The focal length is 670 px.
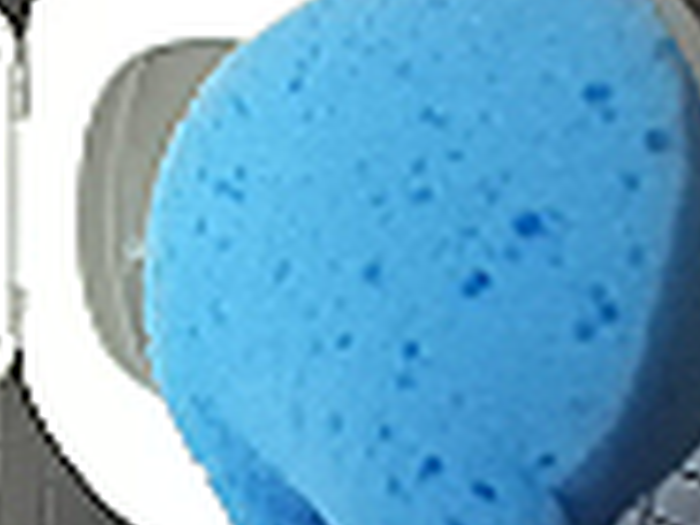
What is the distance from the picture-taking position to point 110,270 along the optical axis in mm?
483

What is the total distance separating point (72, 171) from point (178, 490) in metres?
0.238

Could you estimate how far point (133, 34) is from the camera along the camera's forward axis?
0.401m

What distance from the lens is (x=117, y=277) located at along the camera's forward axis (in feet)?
1.593

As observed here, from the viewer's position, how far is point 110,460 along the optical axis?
412 mm

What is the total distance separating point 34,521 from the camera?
2.983ft

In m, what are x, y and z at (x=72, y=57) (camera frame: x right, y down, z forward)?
(-0.190, -0.141, 0.446)

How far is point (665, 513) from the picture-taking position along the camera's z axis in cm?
61.7

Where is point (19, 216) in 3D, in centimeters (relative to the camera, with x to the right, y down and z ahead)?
(-25.3, -3.5, 49.2)

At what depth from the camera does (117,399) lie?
1.373ft

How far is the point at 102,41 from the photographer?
0.423 m

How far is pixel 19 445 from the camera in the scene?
0.865 meters

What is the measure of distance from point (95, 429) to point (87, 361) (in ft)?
0.157

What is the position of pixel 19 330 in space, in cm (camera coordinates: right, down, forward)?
(-25.7, 5.3, 50.0)

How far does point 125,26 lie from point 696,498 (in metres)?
0.600
